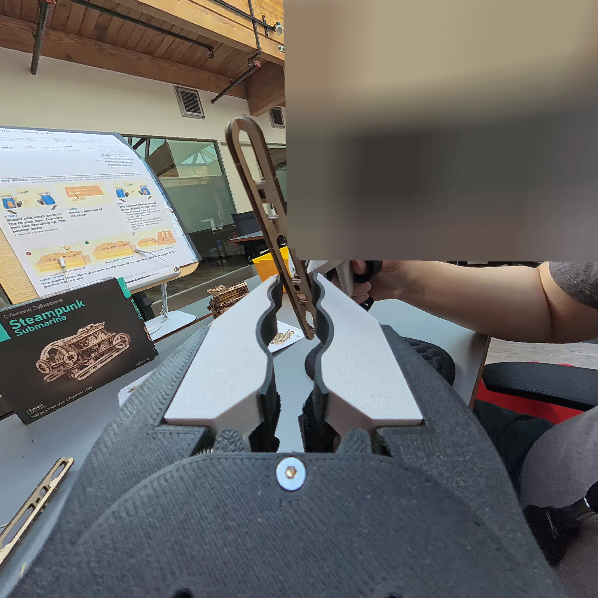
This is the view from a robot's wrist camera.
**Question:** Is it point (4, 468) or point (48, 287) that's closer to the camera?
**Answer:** point (4, 468)

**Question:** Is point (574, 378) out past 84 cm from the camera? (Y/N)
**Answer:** N

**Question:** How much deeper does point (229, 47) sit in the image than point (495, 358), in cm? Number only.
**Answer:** 246.5

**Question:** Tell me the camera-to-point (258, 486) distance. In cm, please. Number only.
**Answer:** 4.8

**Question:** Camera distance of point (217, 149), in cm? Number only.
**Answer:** 470.2

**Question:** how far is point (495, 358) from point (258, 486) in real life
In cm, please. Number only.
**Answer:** 166.6

